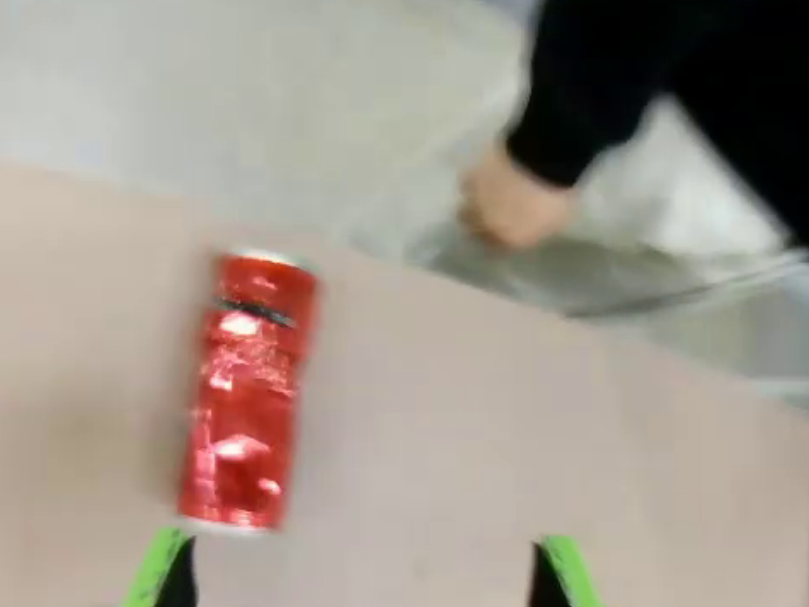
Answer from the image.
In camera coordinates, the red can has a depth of 28.4 cm.
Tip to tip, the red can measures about 13.0 cm.
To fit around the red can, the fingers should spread 4.6 cm.
